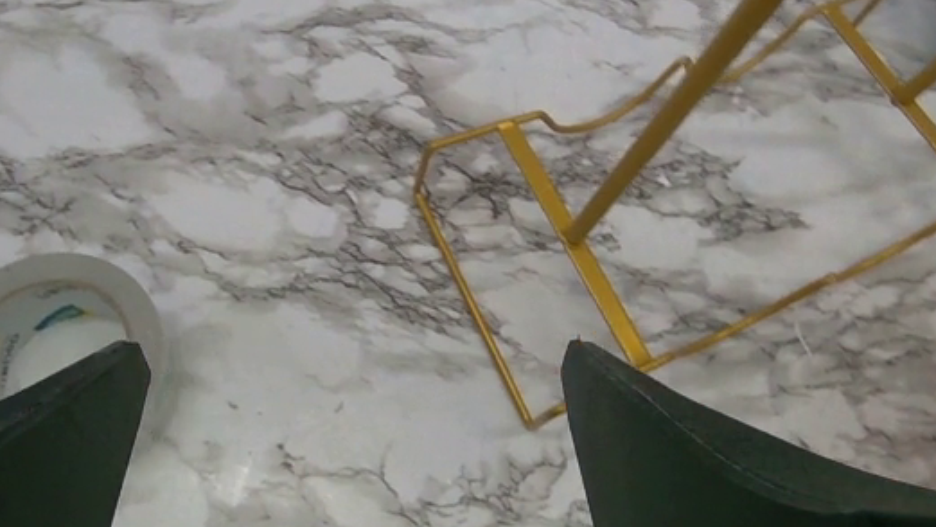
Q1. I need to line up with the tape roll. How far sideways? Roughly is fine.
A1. 0.17 m to the left

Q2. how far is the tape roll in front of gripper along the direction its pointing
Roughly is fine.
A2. 0.13 m

